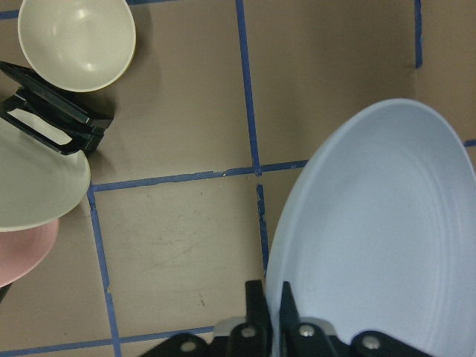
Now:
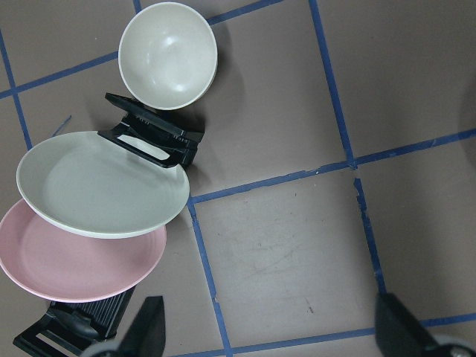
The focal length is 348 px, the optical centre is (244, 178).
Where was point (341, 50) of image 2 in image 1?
[260, 61]
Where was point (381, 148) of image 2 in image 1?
[284, 159]
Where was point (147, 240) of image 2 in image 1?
[36, 229]
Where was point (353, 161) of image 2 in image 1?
[258, 168]
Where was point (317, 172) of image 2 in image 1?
[224, 175]
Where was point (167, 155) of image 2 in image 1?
[68, 139]
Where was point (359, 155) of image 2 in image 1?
[264, 163]
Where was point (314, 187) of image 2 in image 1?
[219, 188]
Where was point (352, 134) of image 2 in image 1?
[260, 142]
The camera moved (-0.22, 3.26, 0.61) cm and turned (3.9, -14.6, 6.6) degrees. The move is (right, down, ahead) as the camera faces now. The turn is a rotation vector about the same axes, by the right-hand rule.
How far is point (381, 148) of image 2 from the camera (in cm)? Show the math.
In image 1: (284, 159)
Lens distortion: small
With the camera's turn undone = (284, 159) rotated by (-3.9, 14.6, -6.6) degrees = (377, 172)
Disparity in y = 172 - 148 = 24 px
Pixels from centre = 172 - 178 = -6 px
Depth = (focal length * move down - pixels from centre * move ahead) / disparity = (348 * 3.26 - (-6) * 0.61) / 24 = (1134.48 - (-3.66)) / 24 = 1138.14 / 24 = 47.4 cm
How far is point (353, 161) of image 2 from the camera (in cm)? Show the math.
In image 1: (258, 168)
Lens distortion: small
With the camera's turn undone = (258, 168) rotated by (-3.9, 14.6, -6.6) degrees = (350, 185)
Disparity in y = 185 - 161 = 24 px
Pixels from centre = 185 - 178 = 7 px
Depth = (focal length * move down - pixels from centre * move ahead) / disparity = (348 * 3.26 - 7 * 0.61) / 24 = (1134.48 - 4.27) / 24 = 1130.21 / 24 = 47.1 cm
